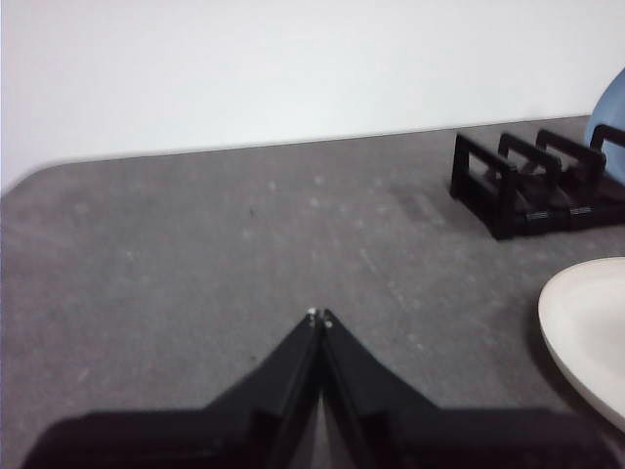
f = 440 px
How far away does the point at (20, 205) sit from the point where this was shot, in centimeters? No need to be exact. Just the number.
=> 57
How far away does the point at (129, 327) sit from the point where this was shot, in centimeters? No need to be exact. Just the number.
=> 35
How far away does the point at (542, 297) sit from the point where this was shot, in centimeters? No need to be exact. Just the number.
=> 32
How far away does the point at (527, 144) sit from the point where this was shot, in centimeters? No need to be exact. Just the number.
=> 48
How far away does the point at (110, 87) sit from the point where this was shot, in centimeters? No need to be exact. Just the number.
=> 70
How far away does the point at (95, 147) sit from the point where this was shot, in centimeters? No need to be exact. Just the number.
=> 73
